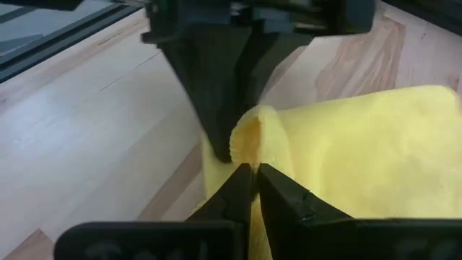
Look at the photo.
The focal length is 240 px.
Still short of the yellow towel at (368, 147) after the jaws advance 2 cm straight ahead? Answer: Yes.
how far left-right is the yellow towel relative to the hand
Use cm. Positive means right. Answer: +8.0
